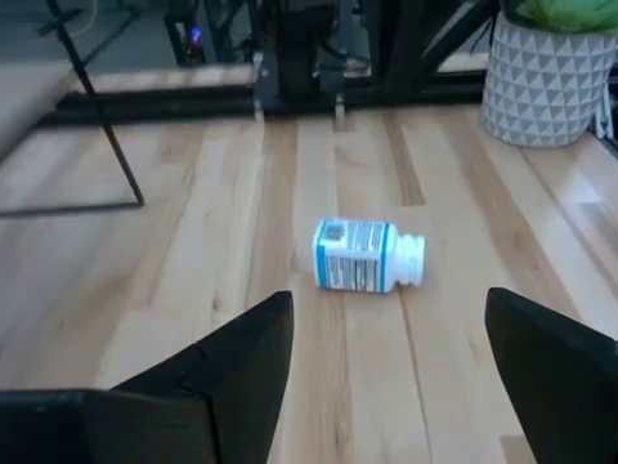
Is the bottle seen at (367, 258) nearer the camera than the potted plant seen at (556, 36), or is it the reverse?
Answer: The bottle
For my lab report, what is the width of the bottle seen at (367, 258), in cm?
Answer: Roughly 5.3 centimeters
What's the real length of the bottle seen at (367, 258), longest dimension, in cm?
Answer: Roughly 8.3 centimeters
